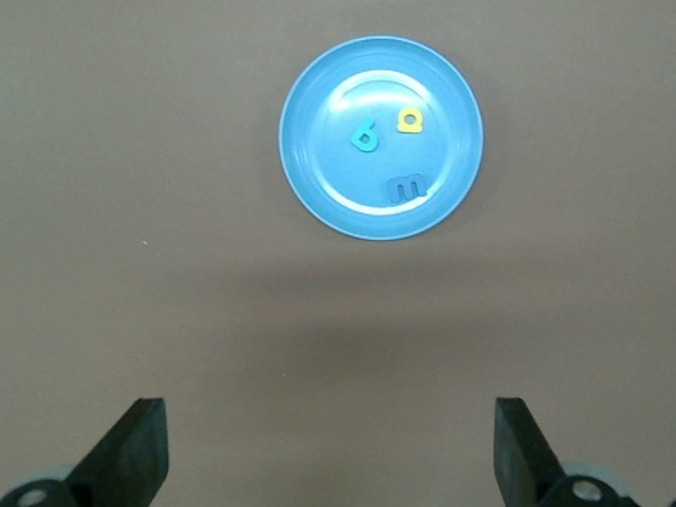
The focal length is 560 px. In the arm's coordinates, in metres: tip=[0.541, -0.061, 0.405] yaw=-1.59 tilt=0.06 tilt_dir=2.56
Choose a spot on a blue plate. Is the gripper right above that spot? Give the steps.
Blue plate: pixel (320, 158)
Going straight down, the gripper lands at: (369, 207)
Error right in the image ≈ -0.049 m
Error up in the image ≈ 0.050 m
Image right, in the arm's axes = (cos(yaw), sin(yaw)) = (cos(-1.59), sin(-1.59)) = (-0.019, -1.000)
Image up, in the arm's axes = (-sin(yaw), cos(yaw)) = (1.000, -0.019)
Move = error right × image right + error up × image up = -0.049 × (-0.019, -1.000) + 0.050 × (1.000, -0.019) = (0.051, 0.048) m
Target = tip + move = (0.541, -0.061) + (0.051, 0.048) = (0.592, -0.013) m
Distance to move = √(0.051² + 0.048²) = 0.070 m
Lined up (within 0.02 m)? 0.070 ≥ 0.02, so no
